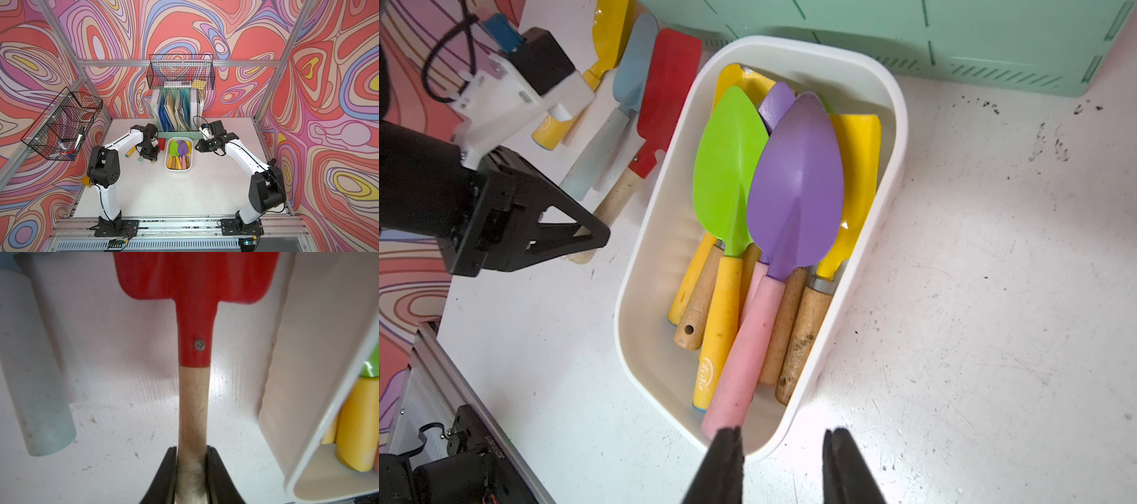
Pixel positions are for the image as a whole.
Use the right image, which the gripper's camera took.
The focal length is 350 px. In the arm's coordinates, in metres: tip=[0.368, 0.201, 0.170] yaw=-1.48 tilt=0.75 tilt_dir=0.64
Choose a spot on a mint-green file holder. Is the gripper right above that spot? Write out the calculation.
Mint-green file holder: at (902, 9)
Spot straight below the gripper: (894, 365)
Offset right in the image ≈ 0.024 m
Offset up in the image ≈ 0.187 m
Image right, in the arm's axes = (cos(yaw), sin(yaw)) = (cos(-1.48), sin(-1.48)) = (0.091, -0.996)
Image up, in the arm's axes = (-sin(yaw), cos(yaw)) = (0.996, 0.091)
Move = offset right * image right + offset up * image up = 0.024 * (0.091, -0.996) + 0.187 * (0.996, 0.091) = (0.188, -0.007) m
Goal = tip + move = (0.368, 0.201) + (0.188, -0.007) = (0.556, 0.194) m
Length of the move = sqrt(0.188^2 + (-0.007)^2) = 0.188 m
Lined up (within 0.02 m)? 0.188 >= 0.02, so no
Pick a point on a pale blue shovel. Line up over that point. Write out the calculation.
Pale blue shovel: at (630, 80)
Spot straight below the gripper: (894, 365)
Offset right in the image ≈ -0.265 m
Offset up in the image ≈ 0.264 m
Image right, in the arm's axes = (cos(yaw), sin(yaw)) = (cos(-1.48), sin(-1.48)) = (0.091, -0.996)
Image up, in the arm's axes = (-sin(yaw), cos(yaw)) = (0.996, 0.091)
Move = offset right * image right + offset up * image up = -0.265 * (0.091, -0.996) + 0.264 * (0.996, 0.091) = (0.239, 0.288) m
Goal = tip + move = (0.368, 0.201) + (0.239, 0.288) = (0.607, 0.489) m
Length of the move = sqrt(0.239^2 + 0.288^2) = 0.374 m
Already lined up (within 0.02 m)? 0.374 >= 0.02, so no
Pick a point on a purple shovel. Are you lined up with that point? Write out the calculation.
Purple shovel: at (796, 181)
Spot straight below the gripper: (894, 365)
Offset right in the image ≈ -0.048 m
Offset up in the image ≈ 0.112 m
Image right, in the arm's axes = (cos(yaw), sin(yaw)) = (cos(-1.48), sin(-1.48)) = (0.091, -0.996)
Image up, in the arm's axes = (-sin(yaw), cos(yaw)) = (0.996, 0.091)
Move = offset right * image right + offset up * image up = -0.048 * (0.091, -0.996) + 0.112 * (0.996, 0.091) = (0.107, 0.058) m
Goal = tip + move = (0.368, 0.201) + (0.107, 0.058) = (0.475, 0.259) m
Length of the move = sqrt(0.107^2 + 0.058^2) = 0.122 m
Lined up (within 0.02 m)? 0.122 >= 0.02, so no
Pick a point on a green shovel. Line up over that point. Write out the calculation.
Green shovel: at (731, 164)
Spot straight below the gripper: (894, 365)
Offset right in the image ≈ -0.101 m
Offset up in the image ≈ 0.132 m
Image right, in the arm's axes = (cos(yaw), sin(yaw)) = (cos(-1.48), sin(-1.48)) = (0.091, -0.996)
Image up, in the arm's axes = (-sin(yaw), cos(yaw)) = (0.996, 0.091)
Move = offset right * image right + offset up * image up = -0.101 * (0.091, -0.996) + 0.132 * (0.996, 0.091) = (0.122, 0.113) m
Goal = tip + move = (0.368, 0.201) + (0.122, 0.113) = (0.490, 0.314) m
Length of the move = sqrt(0.122^2 + 0.113^2) = 0.166 m
Already lined up (within 0.02 m)? 0.166 >= 0.02, so no
